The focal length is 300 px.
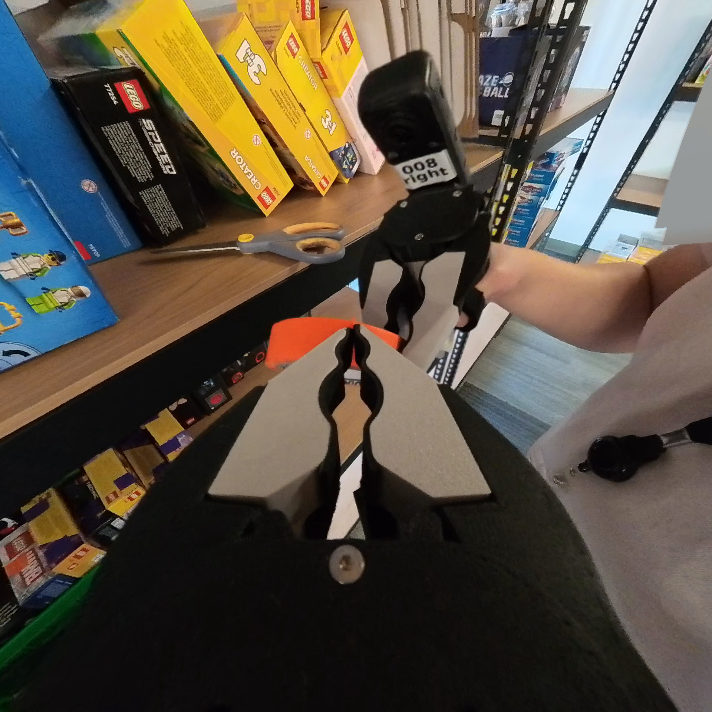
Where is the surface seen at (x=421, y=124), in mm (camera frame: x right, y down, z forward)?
(37, -131, 169)

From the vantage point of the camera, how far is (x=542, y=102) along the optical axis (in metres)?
0.66

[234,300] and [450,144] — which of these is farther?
[234,300]

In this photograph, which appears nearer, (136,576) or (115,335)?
(136,576)

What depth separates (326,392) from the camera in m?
0.10

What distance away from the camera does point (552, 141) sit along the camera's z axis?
861 mm

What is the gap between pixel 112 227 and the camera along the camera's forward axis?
1.011 feet

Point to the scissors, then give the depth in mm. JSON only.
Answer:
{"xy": [293, 243], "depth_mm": 313}

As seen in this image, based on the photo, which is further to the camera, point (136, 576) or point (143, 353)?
point (143, 353)

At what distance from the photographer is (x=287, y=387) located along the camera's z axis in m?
0.10

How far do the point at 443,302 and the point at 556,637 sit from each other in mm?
161

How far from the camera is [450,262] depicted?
195mm

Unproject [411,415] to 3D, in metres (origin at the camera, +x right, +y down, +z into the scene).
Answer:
(0.016, 0.017, 0.084)

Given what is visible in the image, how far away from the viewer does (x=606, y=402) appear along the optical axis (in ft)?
0.82

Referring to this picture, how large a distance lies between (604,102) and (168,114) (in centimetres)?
170.1

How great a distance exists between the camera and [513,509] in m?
0.06

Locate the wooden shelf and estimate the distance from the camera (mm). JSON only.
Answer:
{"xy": [165, 293], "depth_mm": 273}

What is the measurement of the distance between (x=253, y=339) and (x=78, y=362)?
13.3 centimetres

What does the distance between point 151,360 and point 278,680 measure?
0.24 m
